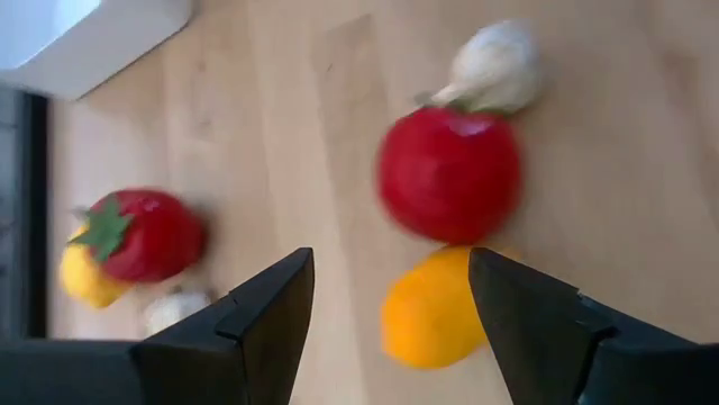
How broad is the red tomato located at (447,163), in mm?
61
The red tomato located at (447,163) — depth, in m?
0.147
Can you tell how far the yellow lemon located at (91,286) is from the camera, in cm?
25.7
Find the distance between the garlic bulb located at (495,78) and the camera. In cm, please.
16.7
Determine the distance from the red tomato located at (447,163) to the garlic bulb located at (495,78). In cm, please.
5.3
